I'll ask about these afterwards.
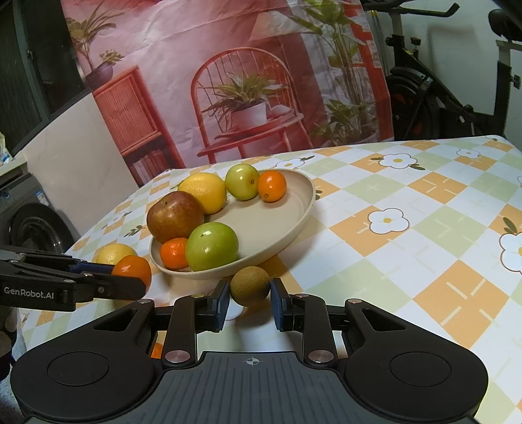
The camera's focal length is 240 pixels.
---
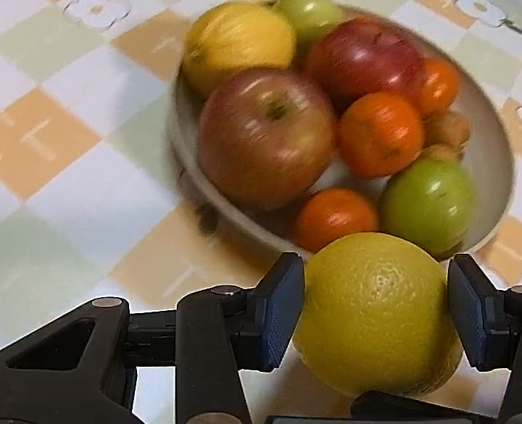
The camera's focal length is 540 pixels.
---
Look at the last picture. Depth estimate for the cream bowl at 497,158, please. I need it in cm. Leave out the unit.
29.4
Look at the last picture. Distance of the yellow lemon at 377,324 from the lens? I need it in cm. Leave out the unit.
14.5
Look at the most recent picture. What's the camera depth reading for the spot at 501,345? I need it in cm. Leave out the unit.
10.1
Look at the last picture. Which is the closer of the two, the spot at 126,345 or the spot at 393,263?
spot at 126,345
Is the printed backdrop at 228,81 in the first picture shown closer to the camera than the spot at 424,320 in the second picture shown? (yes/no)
No
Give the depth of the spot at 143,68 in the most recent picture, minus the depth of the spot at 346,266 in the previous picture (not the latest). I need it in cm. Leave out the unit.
12.9
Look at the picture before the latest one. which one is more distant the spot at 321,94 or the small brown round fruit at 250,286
spot at 321,94
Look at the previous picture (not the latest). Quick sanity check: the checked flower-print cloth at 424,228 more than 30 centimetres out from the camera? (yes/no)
No
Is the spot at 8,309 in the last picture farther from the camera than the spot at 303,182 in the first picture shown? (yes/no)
No
